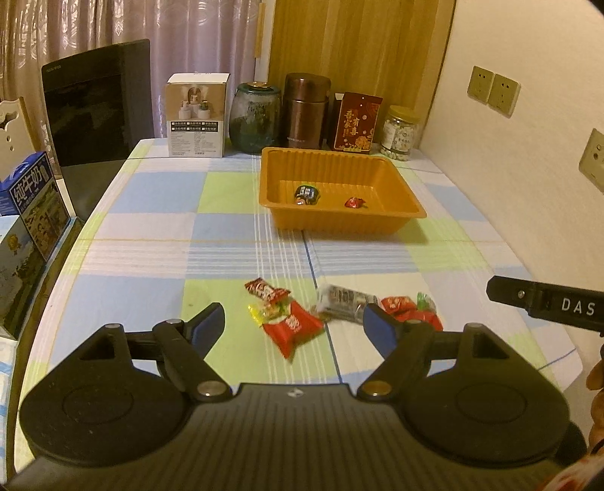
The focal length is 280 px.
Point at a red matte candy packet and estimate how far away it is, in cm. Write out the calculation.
Pixel: (259, 287)
Edge pixels: (247, 282), (284, 299)
Apparent size = √((284 - 247)² + (299 - 282)²) = 41 px
Physical size ≈ 5.2 cm
Distance from the camera = focal length · physical size / apparent size = 280 · 5.2 / 41 = 35.5 cm
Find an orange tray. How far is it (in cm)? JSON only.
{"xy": [340, 176], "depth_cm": 57.8}
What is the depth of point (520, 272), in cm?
43.6
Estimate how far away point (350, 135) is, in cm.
67.6
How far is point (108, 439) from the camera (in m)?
0.036
